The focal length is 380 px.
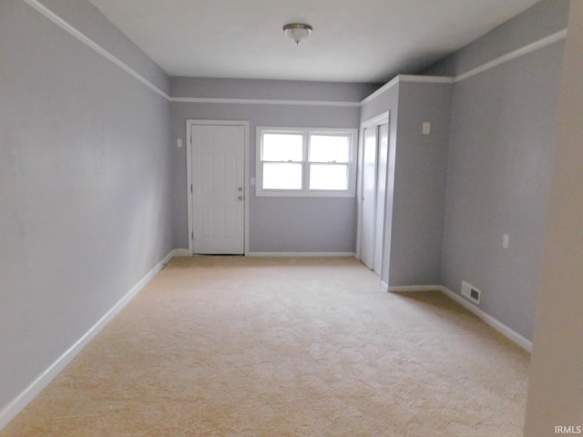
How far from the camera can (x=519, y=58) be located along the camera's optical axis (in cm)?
305

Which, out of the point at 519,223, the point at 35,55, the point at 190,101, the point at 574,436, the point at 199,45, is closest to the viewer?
the point at 574,436

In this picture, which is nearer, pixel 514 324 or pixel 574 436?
pixel 574 436

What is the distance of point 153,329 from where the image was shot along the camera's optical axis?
10.6ft

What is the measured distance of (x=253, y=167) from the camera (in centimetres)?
573

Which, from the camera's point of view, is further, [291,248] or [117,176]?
[291,248]

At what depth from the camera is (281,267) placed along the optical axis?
5.30 meters

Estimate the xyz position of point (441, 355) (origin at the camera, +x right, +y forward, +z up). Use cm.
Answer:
(113, 284, -103)

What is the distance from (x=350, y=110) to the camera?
570 cm

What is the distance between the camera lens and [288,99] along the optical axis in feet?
18.4

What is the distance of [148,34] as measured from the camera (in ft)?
12.0

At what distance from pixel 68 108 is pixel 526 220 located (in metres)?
3.50

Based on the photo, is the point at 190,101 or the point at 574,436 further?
the point at 190,101

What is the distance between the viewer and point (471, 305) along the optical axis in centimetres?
372

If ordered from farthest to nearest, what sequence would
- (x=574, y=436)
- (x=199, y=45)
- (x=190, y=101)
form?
(x=190, y=101) > (x=199, y=45) > (x=574, y=436)

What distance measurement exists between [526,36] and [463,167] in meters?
1.29

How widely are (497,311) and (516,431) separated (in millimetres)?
1486

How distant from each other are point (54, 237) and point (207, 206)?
3337 mm

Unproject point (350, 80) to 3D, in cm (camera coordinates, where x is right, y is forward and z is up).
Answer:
(86, 551, 202)

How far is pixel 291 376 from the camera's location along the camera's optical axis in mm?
2508

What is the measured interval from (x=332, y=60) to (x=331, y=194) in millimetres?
2030

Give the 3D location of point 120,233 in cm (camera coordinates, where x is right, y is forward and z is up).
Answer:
(-163, 360, -14)

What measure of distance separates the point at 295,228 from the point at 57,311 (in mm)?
3773
